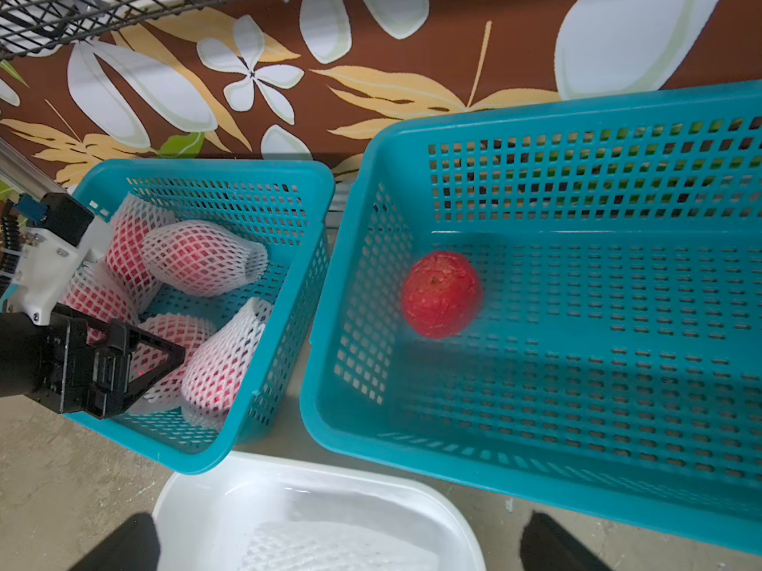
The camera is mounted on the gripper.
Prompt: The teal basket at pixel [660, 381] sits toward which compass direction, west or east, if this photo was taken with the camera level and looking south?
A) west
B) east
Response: A

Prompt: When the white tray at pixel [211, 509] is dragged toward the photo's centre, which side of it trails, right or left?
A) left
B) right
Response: A

